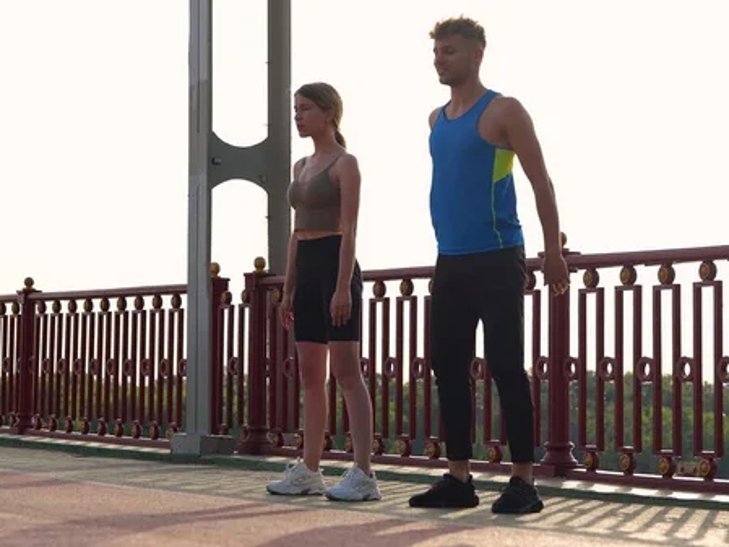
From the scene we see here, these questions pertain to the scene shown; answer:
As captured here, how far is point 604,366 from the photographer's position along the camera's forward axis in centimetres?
881

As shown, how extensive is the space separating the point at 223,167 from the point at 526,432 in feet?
15.9

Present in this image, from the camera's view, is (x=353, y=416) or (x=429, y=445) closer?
(x=353, y=416)

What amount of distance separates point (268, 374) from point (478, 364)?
80.4 inches

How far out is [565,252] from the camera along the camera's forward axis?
9.07 metres

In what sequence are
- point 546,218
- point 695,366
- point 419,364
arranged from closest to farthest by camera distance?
point 546,218, point 695,366, point 419,364

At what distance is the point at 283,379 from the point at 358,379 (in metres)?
3.56

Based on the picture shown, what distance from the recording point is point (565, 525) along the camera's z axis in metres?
6.58

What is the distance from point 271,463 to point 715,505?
328 centimetres

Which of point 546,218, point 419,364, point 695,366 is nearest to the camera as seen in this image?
point 546,218

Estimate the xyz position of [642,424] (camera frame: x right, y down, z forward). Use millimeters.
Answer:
(1414, 769, 8738)

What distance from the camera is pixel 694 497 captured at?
310 inches

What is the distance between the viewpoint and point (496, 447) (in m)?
9.42

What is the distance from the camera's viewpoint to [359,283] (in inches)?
294

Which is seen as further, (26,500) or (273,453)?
(273,453)

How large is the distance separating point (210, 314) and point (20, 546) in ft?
19.1

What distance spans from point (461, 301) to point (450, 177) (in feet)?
1.64

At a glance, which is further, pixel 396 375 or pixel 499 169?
pixel 396 375

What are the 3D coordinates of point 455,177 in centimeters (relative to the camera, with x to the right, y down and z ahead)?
(36, -38, 681)

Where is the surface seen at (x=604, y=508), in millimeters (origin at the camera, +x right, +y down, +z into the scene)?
(1066, 1044, 7610)

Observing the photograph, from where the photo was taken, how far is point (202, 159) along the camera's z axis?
11129 millimetres

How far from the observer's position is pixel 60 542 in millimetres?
5613

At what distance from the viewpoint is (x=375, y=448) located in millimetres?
10062
